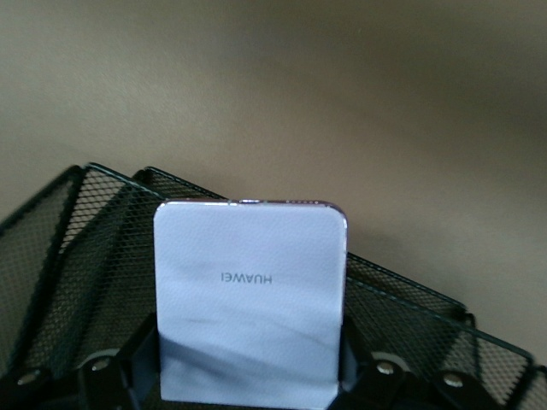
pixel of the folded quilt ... not in frame
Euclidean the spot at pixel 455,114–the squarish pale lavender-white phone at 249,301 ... 19 cm
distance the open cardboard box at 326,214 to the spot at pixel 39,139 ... not found
